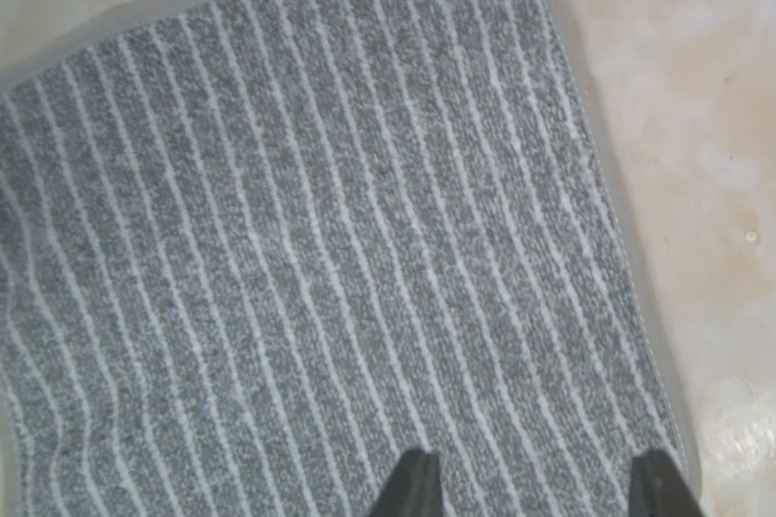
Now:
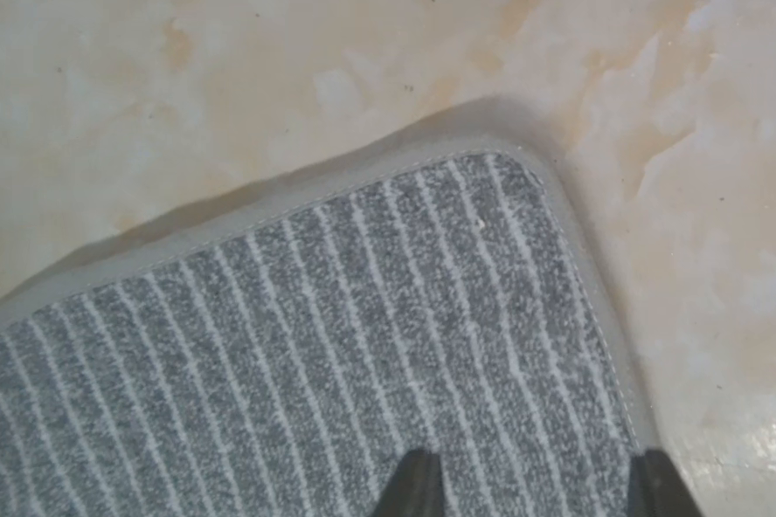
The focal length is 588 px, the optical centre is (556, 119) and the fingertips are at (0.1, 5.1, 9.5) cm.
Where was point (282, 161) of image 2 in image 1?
out of view
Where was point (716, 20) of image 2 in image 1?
out of view
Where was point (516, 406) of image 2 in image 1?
[495, 115]
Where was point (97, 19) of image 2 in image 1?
out of view
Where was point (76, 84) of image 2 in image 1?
out of view
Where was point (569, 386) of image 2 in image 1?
[538, 95]
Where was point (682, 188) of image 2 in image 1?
out of view
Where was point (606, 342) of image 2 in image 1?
[567, 57]
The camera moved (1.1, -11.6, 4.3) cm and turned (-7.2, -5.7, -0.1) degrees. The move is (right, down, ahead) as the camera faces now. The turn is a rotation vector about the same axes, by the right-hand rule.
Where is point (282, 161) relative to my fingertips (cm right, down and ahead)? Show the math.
Same point in image 1: out of view, so can't triangulate
Depth by eye ≈ 19.3 cm
Right of the camera = (x - centre x) * depth / focal length = (282 - 556) * 19.3 / 588 = -9.0 cm
Down from the camera = (y - centre y) * depth / focal length = (161 - 119) * 19.3 / 588 = 1.4 cm
Offset = (right, down, depth) - fingertips = (-9.0, 1.4, 19.3) - (0.1, 5.1, 9.5) = (-9.1, -3.7, 9.8) cm
Between the fingers? no
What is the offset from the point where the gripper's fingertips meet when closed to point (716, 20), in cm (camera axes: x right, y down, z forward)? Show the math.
Same point in image 1: out of view, so can't triangulate
Depth by eye ≈ 17.5 cm
Right of the camera ≈ 4.8 cm
Down from the camera ≈ -2.7 cm
Offset = (right, down, depth) - fingertips = (4.8, -2.7, 17.5) - (0.1, 5.1, 9.5) = (4.7, -7.8, 8.0) cm
Between the fingers? no
